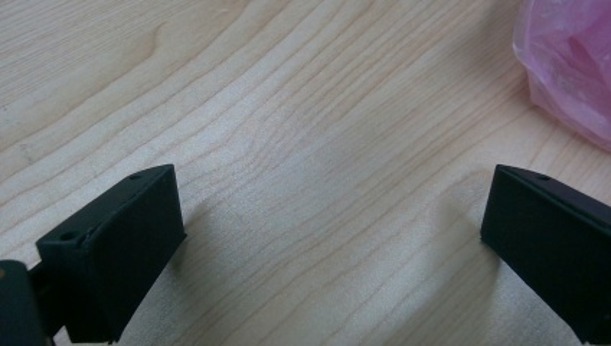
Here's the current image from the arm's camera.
The spot at pixel (127,51) or the spot at pixel (25,253), farther from camera?
=> spot at pixel (127,51)
camera to the spot at pixel (3,192) distance pls
Answer in inches. Number only.
=> 4.0
Is the spot at pixel (437,306) at less than 8 inches from the camera? (yes/no)
=> Yes
